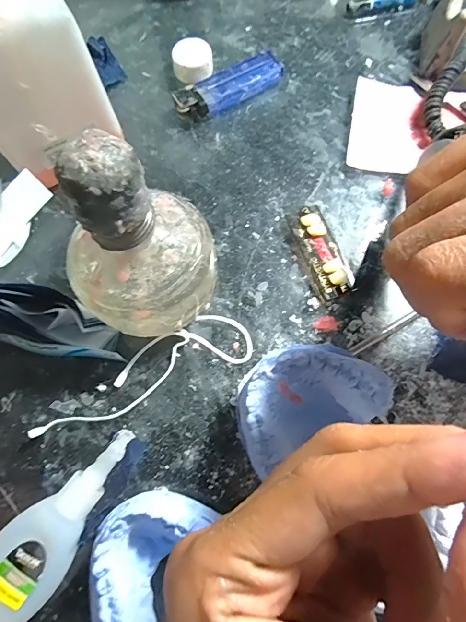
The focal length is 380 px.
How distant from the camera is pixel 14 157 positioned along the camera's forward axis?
8.81 inches

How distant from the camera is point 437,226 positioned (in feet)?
0.360

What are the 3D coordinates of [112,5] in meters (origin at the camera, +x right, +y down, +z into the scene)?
(-0.100, -0.253, 0.316)

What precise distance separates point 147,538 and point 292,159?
0.239m

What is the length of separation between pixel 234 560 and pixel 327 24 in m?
0.363

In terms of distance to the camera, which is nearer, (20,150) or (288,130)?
(20,150)

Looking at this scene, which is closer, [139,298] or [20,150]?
[139,298]

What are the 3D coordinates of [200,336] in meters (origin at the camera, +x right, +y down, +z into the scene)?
(-0.019, 0.015, 0.217)

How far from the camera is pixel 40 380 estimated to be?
21.4 centimetres

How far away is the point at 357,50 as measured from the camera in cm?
29.2

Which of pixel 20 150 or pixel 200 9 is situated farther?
pixel 200 9

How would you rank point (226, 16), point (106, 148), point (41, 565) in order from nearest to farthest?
point (106, 148) < point (41, 565) < point (226, 16)

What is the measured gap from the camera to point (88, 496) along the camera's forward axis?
17.8cm

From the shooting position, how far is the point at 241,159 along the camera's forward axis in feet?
0.856

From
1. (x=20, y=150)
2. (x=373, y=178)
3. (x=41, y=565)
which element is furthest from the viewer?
(x=373, y=178)

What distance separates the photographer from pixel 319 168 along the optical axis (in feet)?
0.840

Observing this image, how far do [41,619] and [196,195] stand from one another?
24.0 cm

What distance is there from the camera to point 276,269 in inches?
9.10

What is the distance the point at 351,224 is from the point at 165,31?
222 mm

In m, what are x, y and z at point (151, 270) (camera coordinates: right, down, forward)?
(-0.038, -0.019, 0.179)

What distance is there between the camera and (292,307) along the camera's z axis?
0.731 ft

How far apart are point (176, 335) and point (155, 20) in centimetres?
26.7

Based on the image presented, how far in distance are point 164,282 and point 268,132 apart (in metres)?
0.153
